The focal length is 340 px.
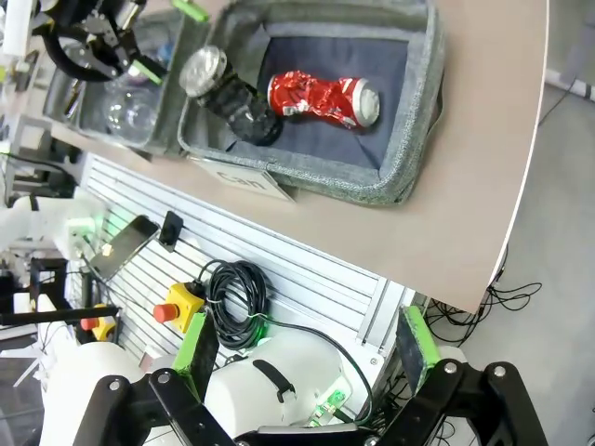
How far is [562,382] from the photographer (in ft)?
2.954

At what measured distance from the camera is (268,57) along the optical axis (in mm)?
432

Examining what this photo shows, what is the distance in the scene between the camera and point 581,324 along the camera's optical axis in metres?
0.888

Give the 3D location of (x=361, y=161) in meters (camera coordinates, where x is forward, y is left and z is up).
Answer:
(0.368, -0.071, 0.077)

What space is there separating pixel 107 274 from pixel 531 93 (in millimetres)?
736

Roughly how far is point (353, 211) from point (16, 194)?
7.999 ft

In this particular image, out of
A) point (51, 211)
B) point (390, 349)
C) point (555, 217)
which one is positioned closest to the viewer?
point (390, 349)

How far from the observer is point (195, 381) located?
0.357 ft

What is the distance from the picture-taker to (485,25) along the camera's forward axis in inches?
11.82

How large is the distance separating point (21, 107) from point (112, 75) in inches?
82.18

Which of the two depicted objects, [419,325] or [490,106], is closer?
[419,325]

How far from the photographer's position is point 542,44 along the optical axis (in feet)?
0.879

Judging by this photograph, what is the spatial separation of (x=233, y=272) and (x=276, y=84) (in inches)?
14.10

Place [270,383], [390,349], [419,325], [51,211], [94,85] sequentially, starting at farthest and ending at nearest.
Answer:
[51,211] → [94,85] → [390,349] → [270,383] → [419,325]

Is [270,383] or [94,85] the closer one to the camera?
[270,383]

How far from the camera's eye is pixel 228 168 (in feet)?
1.244

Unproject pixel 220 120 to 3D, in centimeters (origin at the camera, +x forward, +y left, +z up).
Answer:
(45.1, 10.9, 15.5)

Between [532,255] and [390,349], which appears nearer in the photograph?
[390,349]

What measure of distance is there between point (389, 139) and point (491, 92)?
5.14 inches

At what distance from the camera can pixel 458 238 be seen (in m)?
0.322

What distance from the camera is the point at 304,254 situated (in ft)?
1.849

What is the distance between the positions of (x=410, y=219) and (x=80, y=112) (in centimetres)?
63.4

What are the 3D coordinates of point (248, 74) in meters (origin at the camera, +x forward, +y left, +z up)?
(0.441, 0.070, 0.221)
